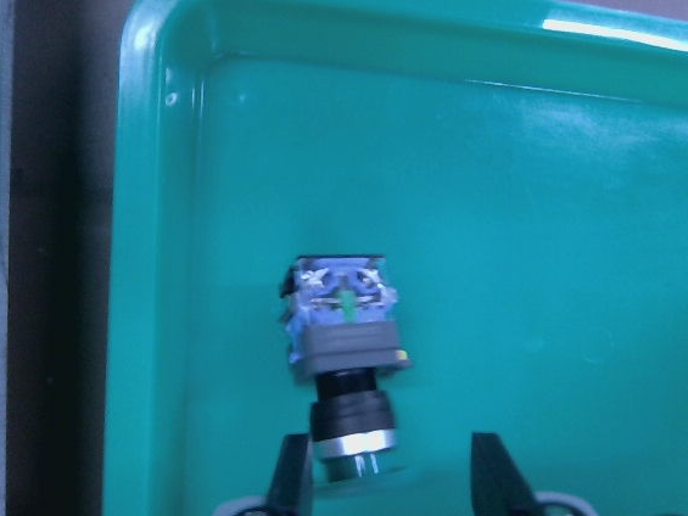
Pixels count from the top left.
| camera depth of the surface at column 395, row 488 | 23.2 cm. |
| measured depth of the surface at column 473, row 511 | 12.0 cm. |
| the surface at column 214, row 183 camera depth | 21.3 cm. |
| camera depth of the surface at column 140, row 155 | 18.2 cm. |
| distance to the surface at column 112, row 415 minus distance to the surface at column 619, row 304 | -6.8 cm. |
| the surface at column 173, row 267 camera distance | 19.7 cm. |
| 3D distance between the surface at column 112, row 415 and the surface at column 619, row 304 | 21.1 cm. |
